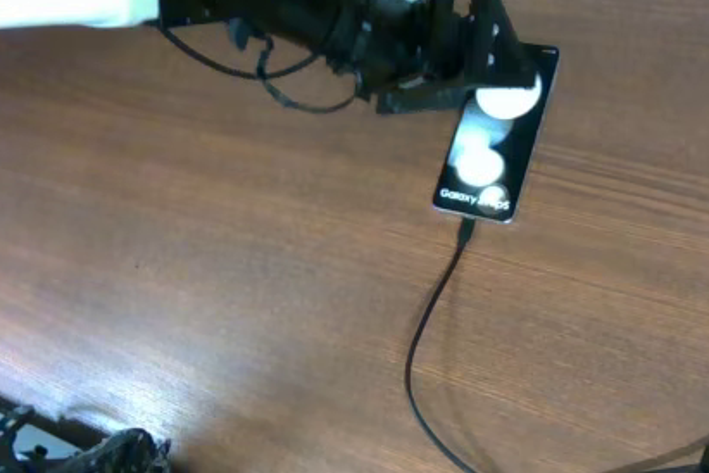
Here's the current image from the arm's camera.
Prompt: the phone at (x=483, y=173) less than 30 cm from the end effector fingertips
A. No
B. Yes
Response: A

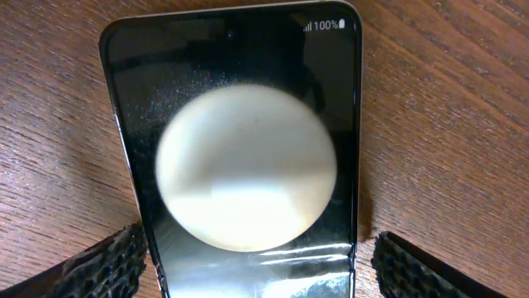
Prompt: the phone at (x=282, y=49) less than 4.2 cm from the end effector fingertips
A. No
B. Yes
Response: A

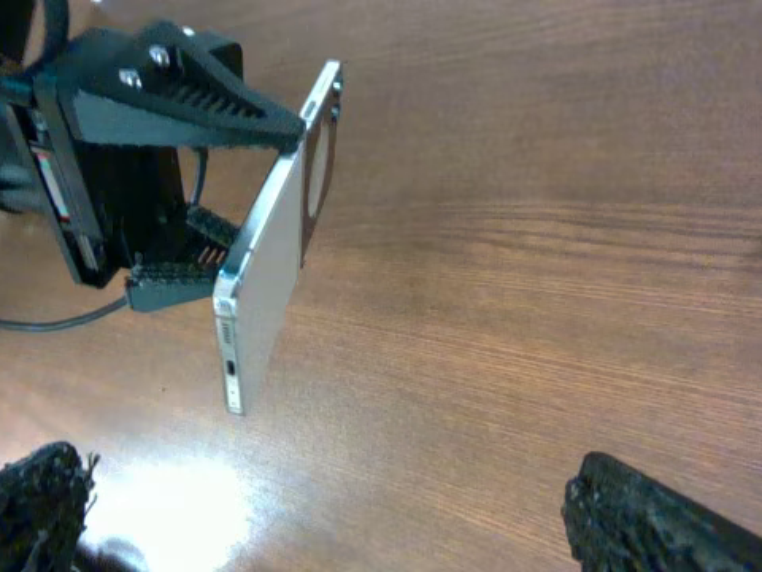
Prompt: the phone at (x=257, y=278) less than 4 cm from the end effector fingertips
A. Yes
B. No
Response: B

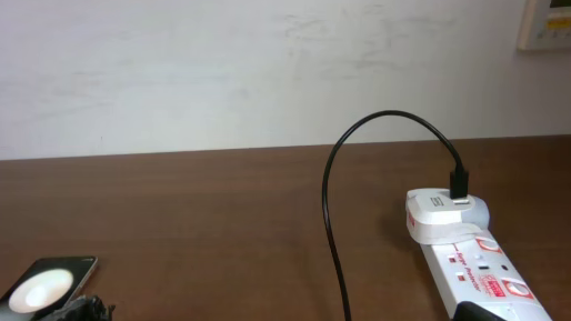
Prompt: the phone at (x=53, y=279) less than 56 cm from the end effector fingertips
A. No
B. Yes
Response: B

